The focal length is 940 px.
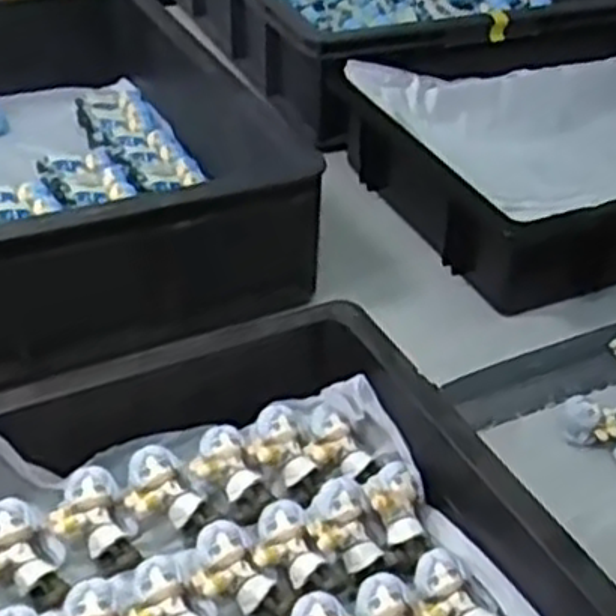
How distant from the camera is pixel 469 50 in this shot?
0.907m

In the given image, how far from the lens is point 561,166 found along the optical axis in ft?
2.781

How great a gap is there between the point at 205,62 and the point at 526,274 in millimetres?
312

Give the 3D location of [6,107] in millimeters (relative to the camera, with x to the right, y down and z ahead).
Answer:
(-276, -185, 914)

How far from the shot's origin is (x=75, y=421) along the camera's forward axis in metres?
0.558

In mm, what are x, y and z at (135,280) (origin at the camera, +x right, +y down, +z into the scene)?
(-118, -19, 671)

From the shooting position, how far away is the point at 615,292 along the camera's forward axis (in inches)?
28.52

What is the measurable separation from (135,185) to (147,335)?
0.176 meters

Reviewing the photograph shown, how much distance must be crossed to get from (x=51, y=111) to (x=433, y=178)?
38.3 centimetres

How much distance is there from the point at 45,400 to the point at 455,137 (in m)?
0.512

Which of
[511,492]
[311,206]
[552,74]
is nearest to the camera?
[511,492]

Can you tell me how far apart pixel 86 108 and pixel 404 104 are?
0.301m

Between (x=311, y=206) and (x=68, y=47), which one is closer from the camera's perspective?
(x=311, y=206)

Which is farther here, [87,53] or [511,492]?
[87,53]

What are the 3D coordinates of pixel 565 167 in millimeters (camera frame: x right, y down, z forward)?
(235, -128, 844)

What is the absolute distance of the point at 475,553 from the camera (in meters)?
0.491

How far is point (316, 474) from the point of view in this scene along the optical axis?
0.548 meters

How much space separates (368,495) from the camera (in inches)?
20.30

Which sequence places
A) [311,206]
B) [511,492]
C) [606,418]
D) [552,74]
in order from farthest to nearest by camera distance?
[552,74] → [311,206] → [606,418] → [511,492]

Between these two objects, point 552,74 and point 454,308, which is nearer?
point 454,308

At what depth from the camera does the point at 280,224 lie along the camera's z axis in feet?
2.213

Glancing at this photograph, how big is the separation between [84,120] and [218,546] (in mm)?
547

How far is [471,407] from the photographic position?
658 millimetres
